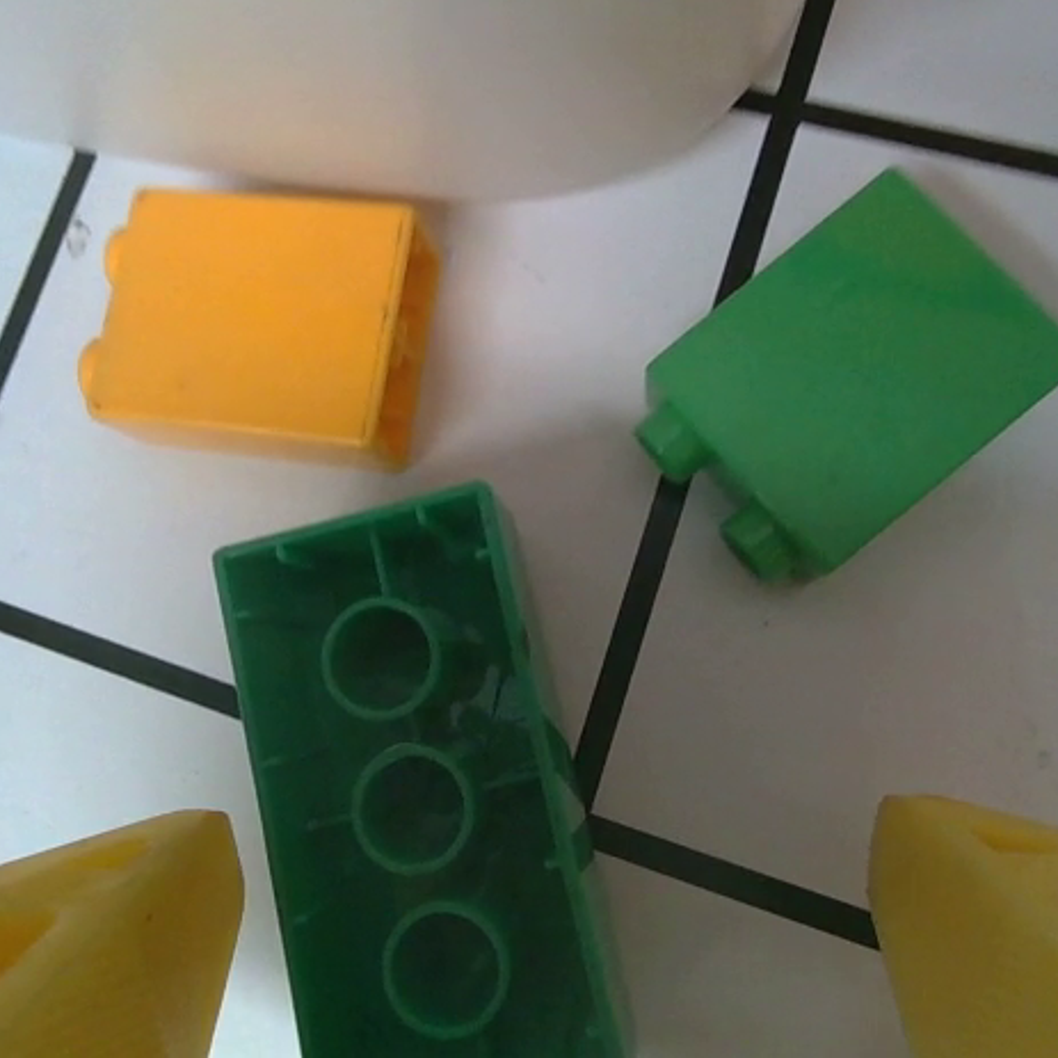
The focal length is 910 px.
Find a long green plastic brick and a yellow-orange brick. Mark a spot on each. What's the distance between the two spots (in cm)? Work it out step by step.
Long green plastic brick: pixel (417, 807), depth: about 10.2 cm
Yellow-orange brick: pixel (257, 327), depth: about 11.2 cm
Gap across the image: about 6.0 cm
Depth gap = 11.2 - 10.2 = 1.0 cm
Straight-line distance = sqrt(gap across the image^2 + depth gap^2) = sqrt(6.0^2 + 1.0^2) = 6.1 cm
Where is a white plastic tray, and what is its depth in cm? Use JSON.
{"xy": [325, 76], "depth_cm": 9.0}
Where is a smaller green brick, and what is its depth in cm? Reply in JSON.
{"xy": [862, 373], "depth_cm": 10.1}
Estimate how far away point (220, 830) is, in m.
0.090
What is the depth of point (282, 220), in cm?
11.4
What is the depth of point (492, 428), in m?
0.122
